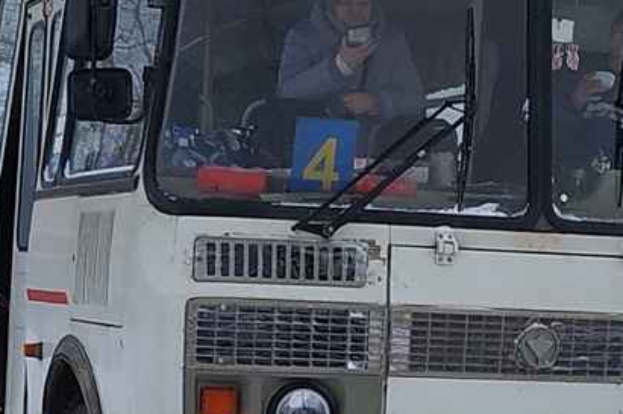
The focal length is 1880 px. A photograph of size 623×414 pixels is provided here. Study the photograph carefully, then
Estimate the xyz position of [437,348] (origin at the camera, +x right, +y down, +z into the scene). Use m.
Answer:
(0.43, 0.49, 6.48)

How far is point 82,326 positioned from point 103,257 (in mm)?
432

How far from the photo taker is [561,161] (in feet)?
21.8

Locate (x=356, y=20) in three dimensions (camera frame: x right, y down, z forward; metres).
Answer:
(0.16, -0.65, 6.58)

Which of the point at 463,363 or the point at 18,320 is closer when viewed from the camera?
the point at 463,363

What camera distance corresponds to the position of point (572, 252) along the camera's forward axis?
659cm

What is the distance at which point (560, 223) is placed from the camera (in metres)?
6.59

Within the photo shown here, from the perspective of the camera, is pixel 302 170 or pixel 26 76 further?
pixel 26 76

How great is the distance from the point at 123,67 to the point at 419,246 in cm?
132

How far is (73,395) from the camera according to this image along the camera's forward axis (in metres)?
7.67

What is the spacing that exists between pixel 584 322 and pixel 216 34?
1.65 meters

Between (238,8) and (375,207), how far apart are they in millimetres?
860

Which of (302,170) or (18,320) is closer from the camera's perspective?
(302,170)

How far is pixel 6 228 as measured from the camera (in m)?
8.95

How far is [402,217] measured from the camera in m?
6.46

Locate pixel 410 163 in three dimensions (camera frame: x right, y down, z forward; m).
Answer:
(0.34, -0.15, 6.49)

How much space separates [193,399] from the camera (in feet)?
20.7

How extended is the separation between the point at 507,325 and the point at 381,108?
0.87m

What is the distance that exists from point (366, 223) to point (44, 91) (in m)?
2.57

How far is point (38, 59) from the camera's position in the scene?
880cm

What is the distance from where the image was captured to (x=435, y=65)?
6.62 meters
